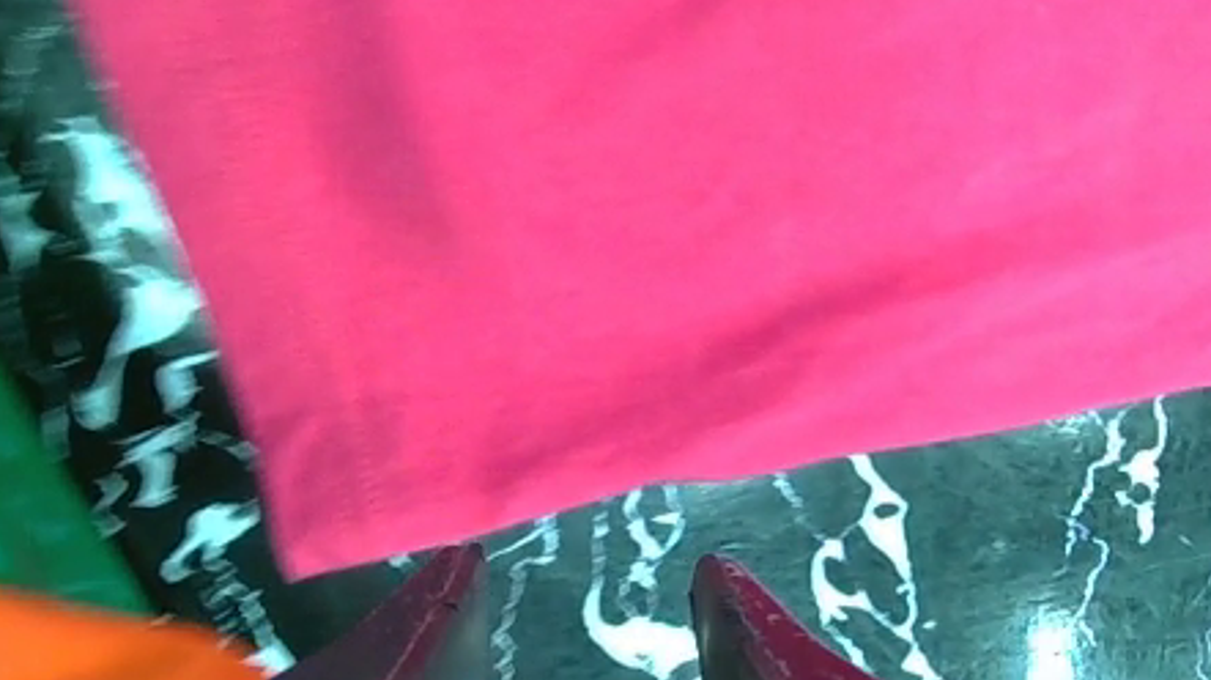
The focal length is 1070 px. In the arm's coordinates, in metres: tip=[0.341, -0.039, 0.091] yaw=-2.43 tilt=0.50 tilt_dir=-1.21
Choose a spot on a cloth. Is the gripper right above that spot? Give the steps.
Cloth: pixel (620, 130)
Where the gripper would land: (527, 394)
Gap right in the image ≈ 0.018 m
Gap up in the image ≈ 0.052 m
Image right, in the arm's axes = (cos(yaw), sin(yaw)) = (cos(-2.43), sin(-2.43)) = (-0.757, -0.653)
Image up, in the arm's axes = (-sin(yaw), cos(yaw)) = (0.653, -0.757)
Move = gap right · image right + gap up · image up = 0.018 · (-0.757, -0.653) + 0.052 · (0.653, -0.757) = (0.020, -0.051) m
New position = tip + move = (0.341, -0.039) + (0.020, -0.051) = (0.361, -0.090) m
Length of the move = √(0.020² + (-0.051)²) = 0.055 m
Lined up (within 0.02 m)? 0.055 ≥ 0.02, so no
